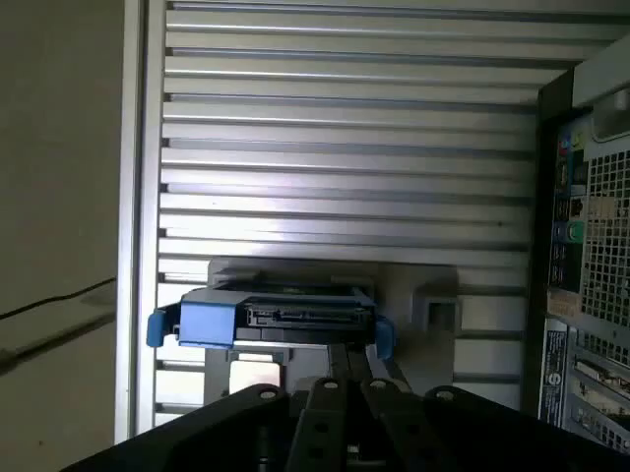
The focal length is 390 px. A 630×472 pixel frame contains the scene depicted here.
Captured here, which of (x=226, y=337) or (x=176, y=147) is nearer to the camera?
(x=226, y=337)

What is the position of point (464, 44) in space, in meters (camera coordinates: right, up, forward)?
(0.131, 0.173, 0.339)

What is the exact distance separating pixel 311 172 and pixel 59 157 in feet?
3.693

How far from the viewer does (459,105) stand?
0.340m

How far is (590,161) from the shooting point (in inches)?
10.71

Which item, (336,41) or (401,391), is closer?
(401,391)

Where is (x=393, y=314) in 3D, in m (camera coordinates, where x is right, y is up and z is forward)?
(0.068, -0.063, 0.339)

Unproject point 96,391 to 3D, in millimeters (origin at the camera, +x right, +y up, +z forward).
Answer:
(-656, -454, 1163)

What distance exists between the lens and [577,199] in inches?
11.22

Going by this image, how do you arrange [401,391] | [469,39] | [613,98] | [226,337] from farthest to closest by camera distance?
1. [469,39]
2. [613,98]
3. [226,337]
4. [401,391]

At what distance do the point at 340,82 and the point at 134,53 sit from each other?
186mm

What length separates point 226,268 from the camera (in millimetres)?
332

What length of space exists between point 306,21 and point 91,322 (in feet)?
3.746

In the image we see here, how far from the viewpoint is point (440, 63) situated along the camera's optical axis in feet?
1.114

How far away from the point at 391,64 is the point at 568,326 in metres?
0.257

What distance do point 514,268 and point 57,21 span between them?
1422mm

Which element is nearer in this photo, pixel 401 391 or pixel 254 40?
pixel 401 391

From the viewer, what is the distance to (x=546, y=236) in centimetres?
32.2

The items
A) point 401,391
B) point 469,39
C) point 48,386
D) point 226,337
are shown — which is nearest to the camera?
point 401,391

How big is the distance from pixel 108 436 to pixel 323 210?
1.206 m

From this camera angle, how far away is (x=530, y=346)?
336 millimetres

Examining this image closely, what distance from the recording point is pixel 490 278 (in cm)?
34.2

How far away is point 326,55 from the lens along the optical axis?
0.342 m
